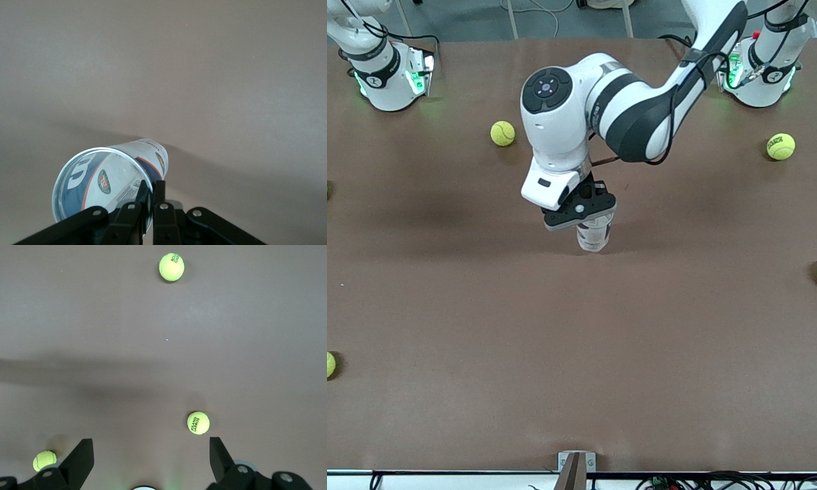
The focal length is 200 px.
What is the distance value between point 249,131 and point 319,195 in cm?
16.9

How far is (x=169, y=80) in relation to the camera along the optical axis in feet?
1.207

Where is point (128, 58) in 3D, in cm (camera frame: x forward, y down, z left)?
(37.3, -12.5, 7.0)

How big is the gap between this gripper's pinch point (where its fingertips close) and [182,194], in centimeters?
22.8

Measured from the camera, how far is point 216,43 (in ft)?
1.170

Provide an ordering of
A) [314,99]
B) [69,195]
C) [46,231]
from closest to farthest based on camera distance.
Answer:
[46,231] < [69,195] < [314,99]

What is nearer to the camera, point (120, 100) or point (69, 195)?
point (69, 195)

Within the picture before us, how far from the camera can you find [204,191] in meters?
0.372

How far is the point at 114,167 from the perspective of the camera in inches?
9.18

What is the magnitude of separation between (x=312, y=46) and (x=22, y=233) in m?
0.668

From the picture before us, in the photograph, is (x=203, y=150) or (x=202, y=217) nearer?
(x=202, y=217)

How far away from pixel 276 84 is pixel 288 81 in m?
0.021

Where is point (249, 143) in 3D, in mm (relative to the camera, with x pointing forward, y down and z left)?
(360, 34, -153)

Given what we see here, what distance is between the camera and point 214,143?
1.200 ft

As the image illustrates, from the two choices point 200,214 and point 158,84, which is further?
point 158,84

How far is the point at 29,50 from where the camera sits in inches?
15.42

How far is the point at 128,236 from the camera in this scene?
0.089 meters

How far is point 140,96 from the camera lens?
375 millimetres

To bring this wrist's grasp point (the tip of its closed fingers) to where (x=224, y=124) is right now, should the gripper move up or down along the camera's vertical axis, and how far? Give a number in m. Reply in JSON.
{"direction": "up", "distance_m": 0.062}

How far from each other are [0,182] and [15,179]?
1.44 inches

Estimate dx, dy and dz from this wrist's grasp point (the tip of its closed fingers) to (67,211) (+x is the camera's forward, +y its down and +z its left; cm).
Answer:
(0.7, 1.4, 7.4)

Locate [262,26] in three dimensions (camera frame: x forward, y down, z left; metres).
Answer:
(0.348, -0.174, -0.171)

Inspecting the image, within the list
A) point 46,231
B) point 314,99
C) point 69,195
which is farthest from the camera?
point 314,99

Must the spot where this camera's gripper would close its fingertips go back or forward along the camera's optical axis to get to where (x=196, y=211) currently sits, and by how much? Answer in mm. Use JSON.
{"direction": "back", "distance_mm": 51}

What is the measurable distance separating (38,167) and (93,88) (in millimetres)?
198

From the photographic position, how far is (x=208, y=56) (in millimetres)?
359

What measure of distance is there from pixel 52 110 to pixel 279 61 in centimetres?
43.8
